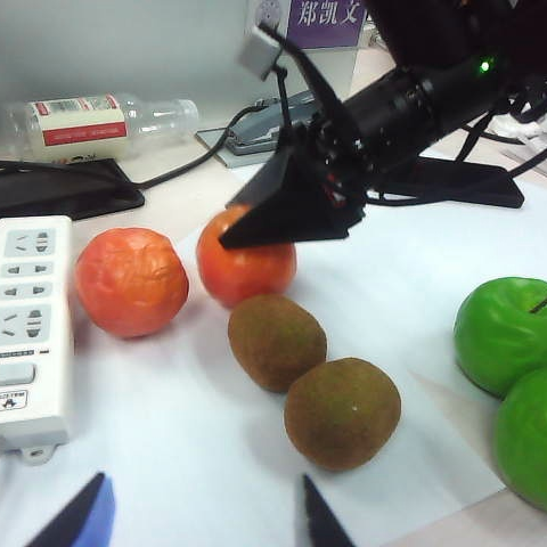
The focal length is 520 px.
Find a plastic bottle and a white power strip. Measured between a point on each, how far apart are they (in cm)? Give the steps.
Plastic bottle: at (74, 130), depth ~ 50.5 cm
White power strip: at (16, 392), depth ~ 28.3 cm
Difference across the image ~ 21.0 cm
Depth difference = 50.5 - 28.3 = 22.2 cm
Total distance = sqrt(difference across the image**2 + depth difference**2) = sqrt(21.0**2 + 22.2**2) = 30.6 cm
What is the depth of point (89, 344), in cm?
35.9
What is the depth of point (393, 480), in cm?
30.3
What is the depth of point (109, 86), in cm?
57.2
